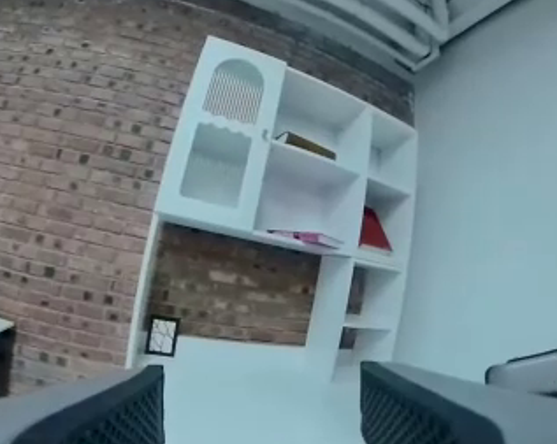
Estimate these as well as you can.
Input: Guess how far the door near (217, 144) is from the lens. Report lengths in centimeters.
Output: 83.4 cm.
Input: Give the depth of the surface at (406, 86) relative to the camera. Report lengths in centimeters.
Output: 164.8 cm.
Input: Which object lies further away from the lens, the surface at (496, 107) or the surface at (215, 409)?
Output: The surface at (496, 107).
